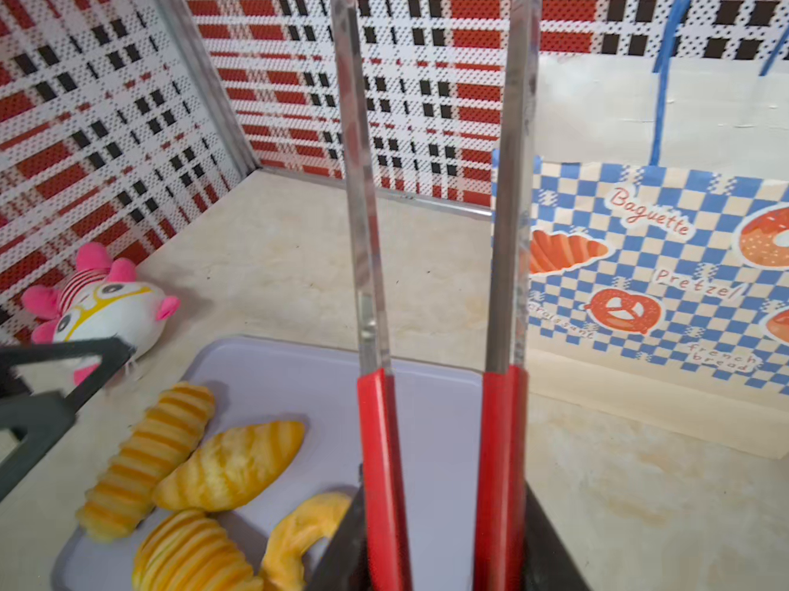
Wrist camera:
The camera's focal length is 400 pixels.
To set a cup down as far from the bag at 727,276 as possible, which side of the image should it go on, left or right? Left
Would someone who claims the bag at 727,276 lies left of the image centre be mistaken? Yes
